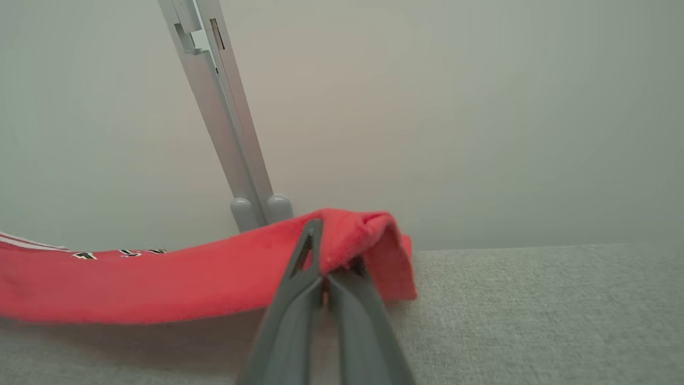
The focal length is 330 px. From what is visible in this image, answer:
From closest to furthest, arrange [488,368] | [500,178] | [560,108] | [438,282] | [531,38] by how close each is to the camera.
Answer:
[488,368], [438,282], [531,38], [560,108], [500,178]

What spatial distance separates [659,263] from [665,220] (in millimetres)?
393

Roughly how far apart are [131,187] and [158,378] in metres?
0.49

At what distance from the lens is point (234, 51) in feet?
1.35

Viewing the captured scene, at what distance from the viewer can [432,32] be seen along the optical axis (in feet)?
1.26

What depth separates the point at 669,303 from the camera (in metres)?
0.18

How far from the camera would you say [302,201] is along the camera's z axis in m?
0.54

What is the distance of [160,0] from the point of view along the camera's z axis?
384mm

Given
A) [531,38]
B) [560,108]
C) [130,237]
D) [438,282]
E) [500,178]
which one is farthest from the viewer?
[130,237]

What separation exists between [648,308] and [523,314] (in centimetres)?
6.4

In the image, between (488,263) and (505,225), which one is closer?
(488,263)

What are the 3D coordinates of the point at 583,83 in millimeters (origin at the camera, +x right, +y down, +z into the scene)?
(282, -127, 401)

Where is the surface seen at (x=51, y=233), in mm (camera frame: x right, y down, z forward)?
(-631, 89, 648)

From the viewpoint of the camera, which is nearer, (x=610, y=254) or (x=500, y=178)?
(x=610, y=254)

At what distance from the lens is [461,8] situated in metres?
0.37

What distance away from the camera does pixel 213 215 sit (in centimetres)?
57.2

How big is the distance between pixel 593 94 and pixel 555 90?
4.4 centimetres

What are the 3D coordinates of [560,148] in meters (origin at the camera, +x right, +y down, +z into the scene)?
(0.285, -0.057, 0.447)

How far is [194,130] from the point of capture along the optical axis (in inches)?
18.91

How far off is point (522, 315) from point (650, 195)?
44.4 cm

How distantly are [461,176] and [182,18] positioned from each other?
42.7 cm

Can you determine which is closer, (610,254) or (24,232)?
(610,254)

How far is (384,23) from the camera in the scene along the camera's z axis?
1.257 ft
